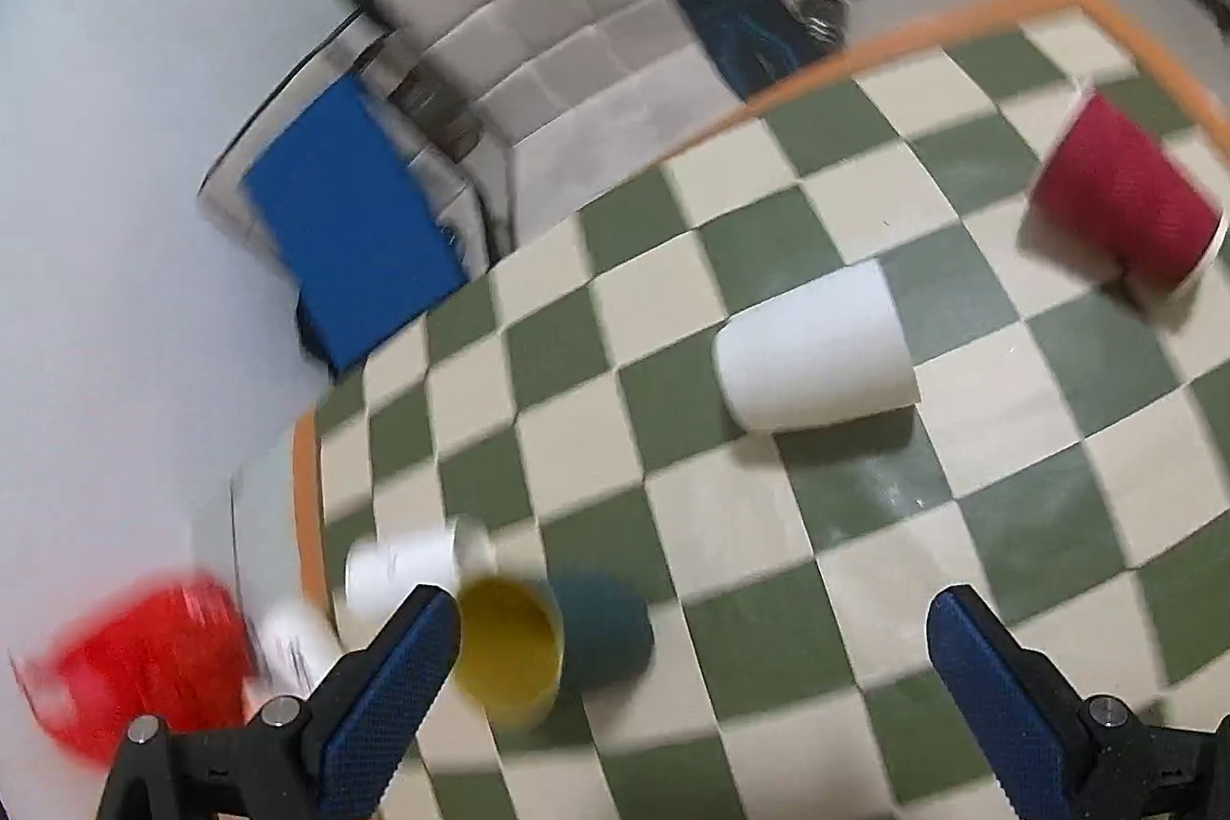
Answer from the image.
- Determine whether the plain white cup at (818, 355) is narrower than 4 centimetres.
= No.
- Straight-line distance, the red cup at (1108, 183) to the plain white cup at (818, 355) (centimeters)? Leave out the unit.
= 18.3
